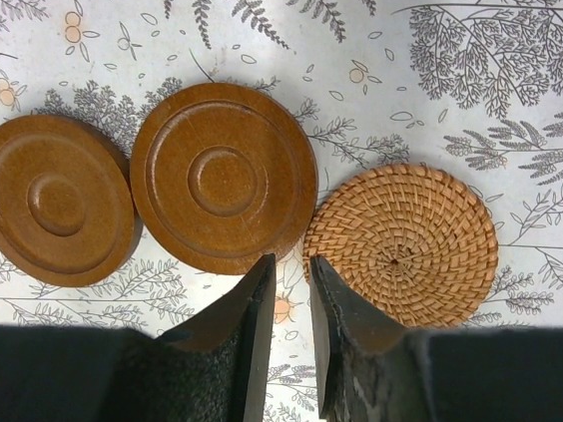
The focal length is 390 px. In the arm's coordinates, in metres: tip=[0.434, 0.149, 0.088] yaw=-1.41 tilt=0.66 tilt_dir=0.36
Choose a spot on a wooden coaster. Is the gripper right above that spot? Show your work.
Wooden coaster: at (223, 176)
Where the gripper would land: (313, 220)
Offset right in the picture: about -0.052 m
Offset up in the picture: about 0.024 m
Picture right, in the arm's axes = (cos(yaw), sin(yaw)) = (cos(-1.41), sin(-1.41)) = (0.160, -0.987)
Picture up, in the arm's axes = (-sin(yaw), cos(yaw)) = (0.987, 0.160)
Move = offset right * picture right + offset up * picture up = -0.052 * (0.160, -0.987) + 0.024 * (0.987, 0.160) = (0.015, 0.055) m
Goal = tip + move = (0.434, 0.149) + (0.015, 0.055) = (0.449, 0.204) m
Distance to move = sqrt(0.015^2 + 0.055^2) = 0.057 m
Lined up (within 0.02 m)? 0.057 >= 0.02, so no
